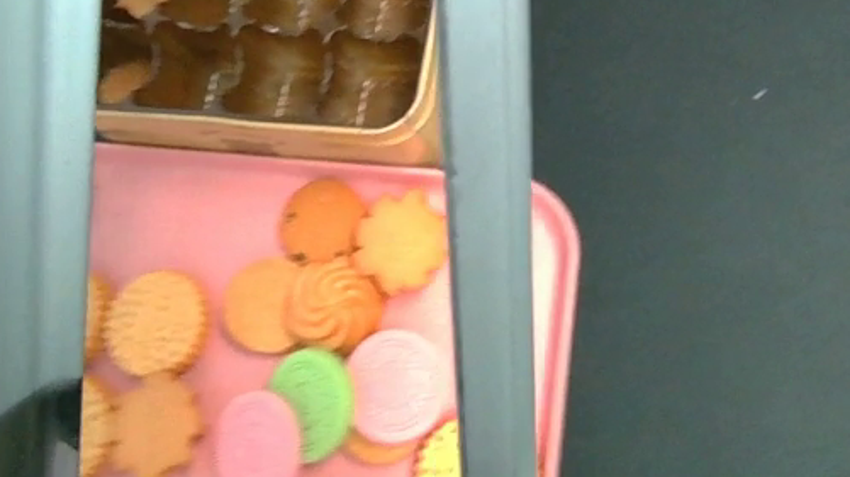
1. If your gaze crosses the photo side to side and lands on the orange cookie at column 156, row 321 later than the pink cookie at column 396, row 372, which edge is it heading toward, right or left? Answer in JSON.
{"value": "left"}
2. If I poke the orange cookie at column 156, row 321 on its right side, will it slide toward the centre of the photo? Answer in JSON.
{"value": "no"}
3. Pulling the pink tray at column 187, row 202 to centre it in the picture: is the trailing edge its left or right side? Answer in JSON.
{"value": "left"}
